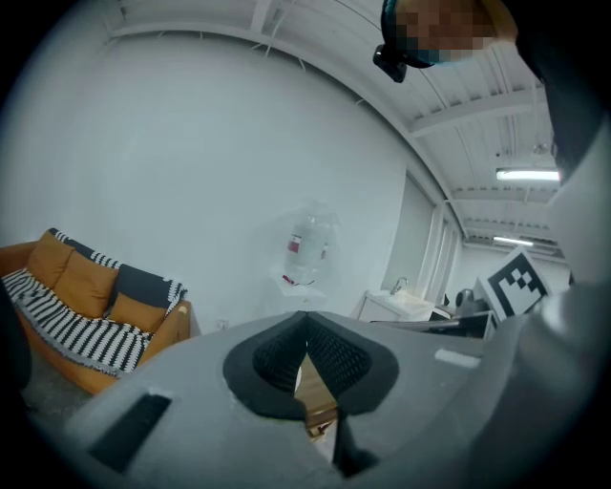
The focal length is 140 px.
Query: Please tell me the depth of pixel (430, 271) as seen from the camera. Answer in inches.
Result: Around 95.7 in.
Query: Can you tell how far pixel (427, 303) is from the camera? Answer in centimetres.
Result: Close to 158.6 cm.
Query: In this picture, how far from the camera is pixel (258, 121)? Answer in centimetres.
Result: Depth: 83.4 cm.
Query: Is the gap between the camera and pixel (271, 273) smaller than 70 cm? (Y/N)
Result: N
